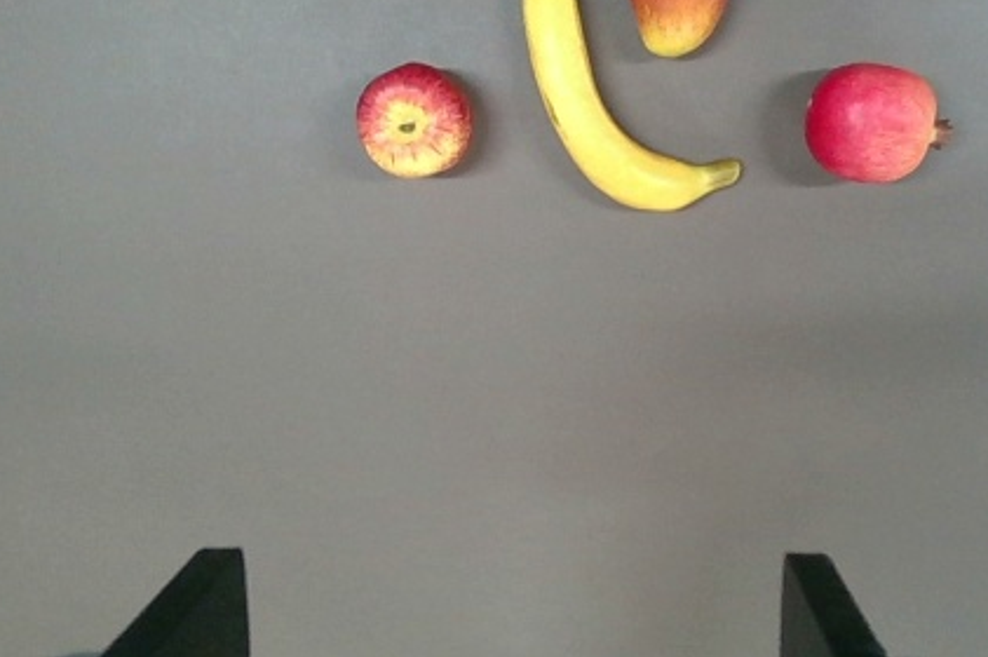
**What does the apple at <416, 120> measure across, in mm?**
About 72 mm.

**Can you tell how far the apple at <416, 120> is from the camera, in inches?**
About 22.3 in.

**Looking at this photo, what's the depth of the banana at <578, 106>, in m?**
About 0.580 m.

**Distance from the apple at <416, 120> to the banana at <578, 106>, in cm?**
About 10.2 cm.

